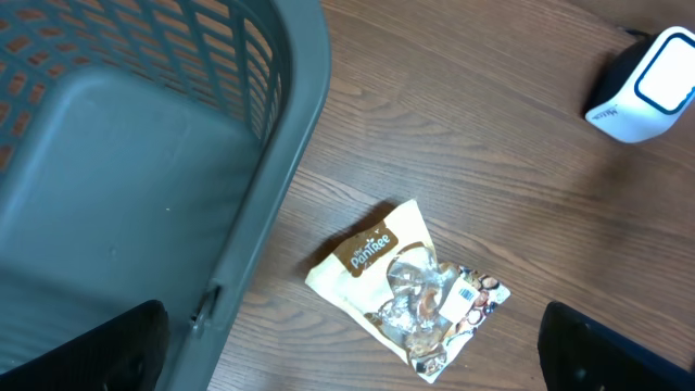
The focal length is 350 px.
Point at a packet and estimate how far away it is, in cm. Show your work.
Pixel: (418, 300)
Endpoints: (354, 236), (470, 338)
Span in the image = sqrt((470 - 354)^2 + (338 - 236)^2) = 154 px
True span ≈ 19.7 cm
Distance from the camera = focal length * true span / span in the image = 350 * 19.7 / 154 = 44.8 cm
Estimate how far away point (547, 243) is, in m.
0.483
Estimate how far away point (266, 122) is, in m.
0.298
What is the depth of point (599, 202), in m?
0.500
